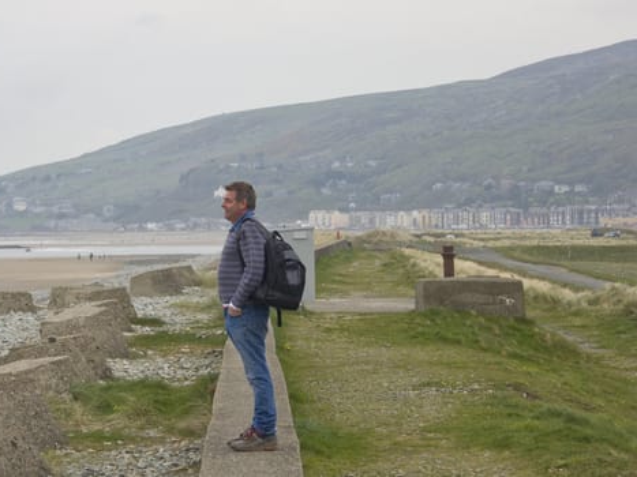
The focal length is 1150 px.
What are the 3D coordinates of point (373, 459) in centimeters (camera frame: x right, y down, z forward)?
(37, 152, 797)

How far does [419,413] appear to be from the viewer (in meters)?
9.72

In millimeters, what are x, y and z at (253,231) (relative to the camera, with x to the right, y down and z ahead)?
(-422, -48, 7424)

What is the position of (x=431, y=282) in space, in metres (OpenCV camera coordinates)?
(1.70, 0.67, 17.62)

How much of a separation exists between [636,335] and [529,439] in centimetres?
1122

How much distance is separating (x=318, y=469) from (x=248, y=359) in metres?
0.86

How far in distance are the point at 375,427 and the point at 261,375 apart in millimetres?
1848

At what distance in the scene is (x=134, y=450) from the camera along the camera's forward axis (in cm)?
888

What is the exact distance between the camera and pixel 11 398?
8.25 m

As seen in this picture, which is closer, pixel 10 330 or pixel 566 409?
pixel 566 409

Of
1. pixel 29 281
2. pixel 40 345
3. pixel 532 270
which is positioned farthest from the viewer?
pixel 29 281

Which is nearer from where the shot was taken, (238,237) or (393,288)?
(238,237)

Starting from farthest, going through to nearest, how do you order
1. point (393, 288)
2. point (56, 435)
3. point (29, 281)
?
point (29, 281) → point (393, 288) → point (56, 435)

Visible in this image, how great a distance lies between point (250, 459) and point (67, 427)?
2.99 meters

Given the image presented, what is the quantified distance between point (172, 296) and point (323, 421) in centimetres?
1951

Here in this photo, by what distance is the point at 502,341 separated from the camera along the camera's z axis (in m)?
15.5

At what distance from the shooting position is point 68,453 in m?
8.73

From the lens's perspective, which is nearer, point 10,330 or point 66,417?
point 66,417

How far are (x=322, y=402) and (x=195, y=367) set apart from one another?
3646 millimetres

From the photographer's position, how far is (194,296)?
91.9ft

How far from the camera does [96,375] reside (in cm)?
1190

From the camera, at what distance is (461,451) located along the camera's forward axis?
27.0 ft

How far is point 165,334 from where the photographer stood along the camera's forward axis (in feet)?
56.1
